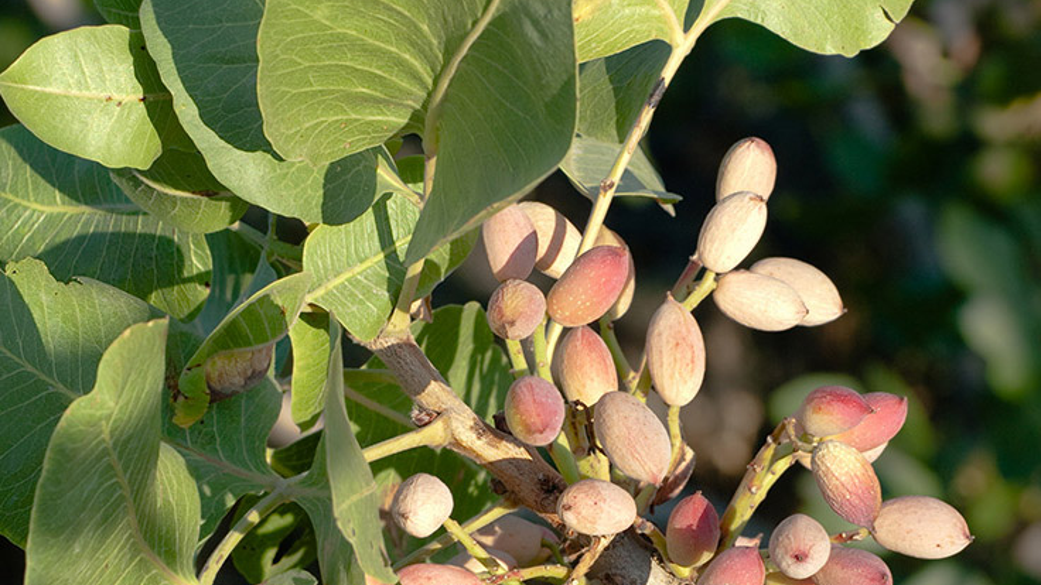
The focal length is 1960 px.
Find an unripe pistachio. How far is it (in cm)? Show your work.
Location: (675, 353)
Endpoints: (669, 294), (679, 404)
Span in the image = sqrt((679 - 669)**2 + (404 - 294)**2) = 110 px
Actual span ~ 2.0 cm
Distance from the camera = focal length * actual span / span in the image = 1960 * 2.0 / 110 = 35.6 cm
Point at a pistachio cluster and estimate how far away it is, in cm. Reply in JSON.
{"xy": [618, 505], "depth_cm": 32.3}
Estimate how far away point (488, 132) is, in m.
0.30
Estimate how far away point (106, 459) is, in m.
0.30
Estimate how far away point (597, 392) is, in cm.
33.9
